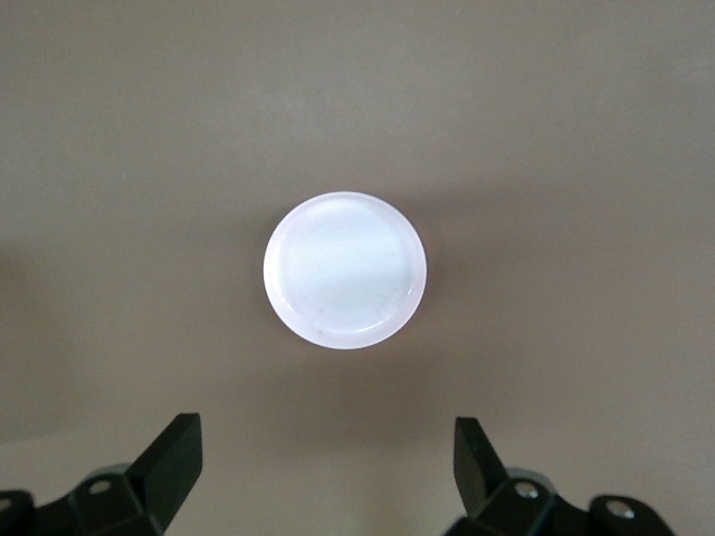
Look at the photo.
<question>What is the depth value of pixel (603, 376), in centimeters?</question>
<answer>54.7</answer>
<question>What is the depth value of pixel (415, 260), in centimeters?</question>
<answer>49.7</answer>
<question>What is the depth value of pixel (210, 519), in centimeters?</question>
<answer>59.2</answer>
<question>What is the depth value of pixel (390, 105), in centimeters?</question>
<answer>46.6</answer>
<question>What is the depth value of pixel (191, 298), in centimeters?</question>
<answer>51.6</answer>
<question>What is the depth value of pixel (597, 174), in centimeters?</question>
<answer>48.7</answer>
